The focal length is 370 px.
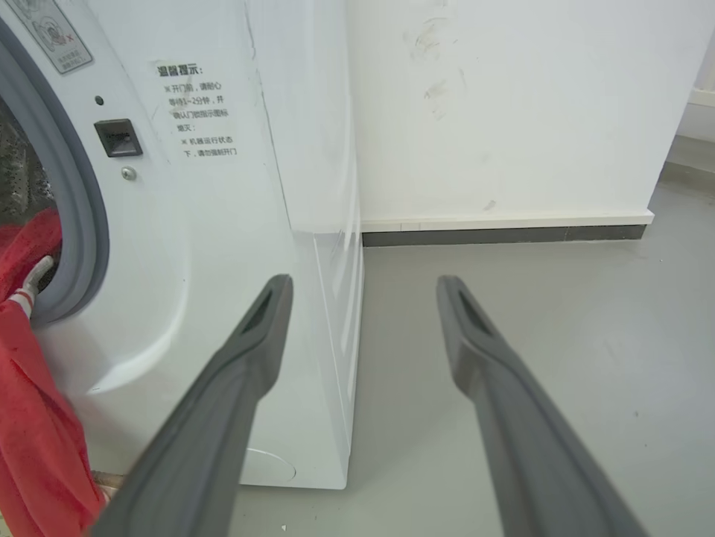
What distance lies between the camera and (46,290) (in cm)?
30.6

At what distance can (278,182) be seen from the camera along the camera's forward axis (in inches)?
8.42

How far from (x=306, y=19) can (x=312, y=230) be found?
0.539 feet

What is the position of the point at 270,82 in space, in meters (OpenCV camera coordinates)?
(-0.047, -0.100, 0.194)

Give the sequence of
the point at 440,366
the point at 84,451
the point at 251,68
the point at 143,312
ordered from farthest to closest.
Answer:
the point at 440,366 → the point at 84,451 → the point at 143,312 → the point at 251,68

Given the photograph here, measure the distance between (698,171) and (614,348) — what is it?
0.81 m

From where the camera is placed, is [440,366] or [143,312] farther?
[440,366]

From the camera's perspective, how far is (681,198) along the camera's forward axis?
1026 millimetres

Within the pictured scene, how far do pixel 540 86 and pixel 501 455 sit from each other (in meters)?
0.82

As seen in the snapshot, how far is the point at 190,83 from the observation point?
0.588ft

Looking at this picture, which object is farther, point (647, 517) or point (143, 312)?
point (647, 517)

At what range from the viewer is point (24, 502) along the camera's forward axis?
0.33 metres

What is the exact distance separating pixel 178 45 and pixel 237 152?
0.06 meters

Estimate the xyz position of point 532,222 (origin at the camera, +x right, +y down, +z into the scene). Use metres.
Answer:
(0.413, -0.111, 0.861)

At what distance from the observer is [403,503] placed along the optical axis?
1.582ft

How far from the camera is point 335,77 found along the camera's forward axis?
442mm

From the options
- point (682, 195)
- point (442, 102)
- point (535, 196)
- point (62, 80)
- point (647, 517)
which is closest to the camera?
point (62, 80)

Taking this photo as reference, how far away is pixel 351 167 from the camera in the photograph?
620 mm

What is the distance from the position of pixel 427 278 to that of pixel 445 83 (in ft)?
1.35

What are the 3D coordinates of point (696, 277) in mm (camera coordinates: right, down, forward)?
(742, 21, 774)

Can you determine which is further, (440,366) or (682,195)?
(682,195)

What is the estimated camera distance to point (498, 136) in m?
0.77

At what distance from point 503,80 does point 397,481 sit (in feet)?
2.39
